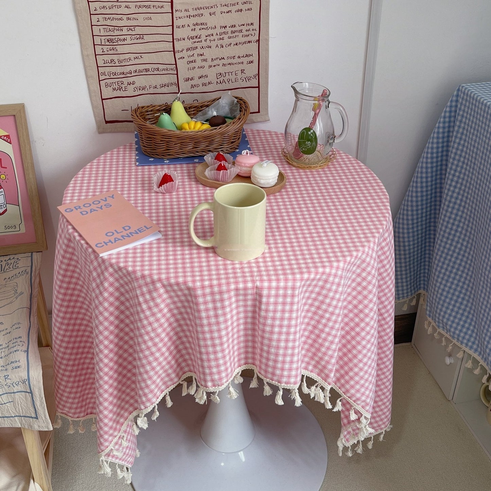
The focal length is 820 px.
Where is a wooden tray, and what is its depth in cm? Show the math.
Location: (237, 179)
Opposite edges: (194, 173), (283, 185)
Apparent size = √((283 - 194)² + (185 - 173)²) = 90 px
Physical size ≈ 17.8 cm
Depth = focal length · physical size / apparent size = 820 · 17.8 / 90 = 162.2 cm
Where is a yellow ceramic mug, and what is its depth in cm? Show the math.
Location: (235, 222)
Opposite edges: (229, 259), (242, 182)
Apparent size = √((242 - 229)² + (259 - 182)²) = 78 px
Physical size ≈ 13.3 cm
Depth = focal length · physical size / apparent size = 820 · 13.3 / 78 = 139.8 cm
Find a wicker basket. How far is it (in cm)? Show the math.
Location: (187, 139)
Opposite edges: (138, 133), (241, 131)
Apparent size = √((241 - 138)² + (133 - 131)²) = 103 px
Physical size ≈ 21.2 cm
Depth = focal length · physical size / apparent size = 820 · 21.2 / 103 = 168.8 cm
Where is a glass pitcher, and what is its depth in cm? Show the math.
Location: (312, 125)
Opposite edges: (307, 165), (316, 84)
Apparent size = √((316 - 307)² + (165 - 84)²) = 81 px
Physical size ≈ 16.8 cm
Depth = focal length · physical size / apparent size = 820 · 16.8 / 81 = 170.1 cm
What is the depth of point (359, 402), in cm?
153.8
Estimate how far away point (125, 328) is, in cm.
147.1
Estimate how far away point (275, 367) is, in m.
1.446
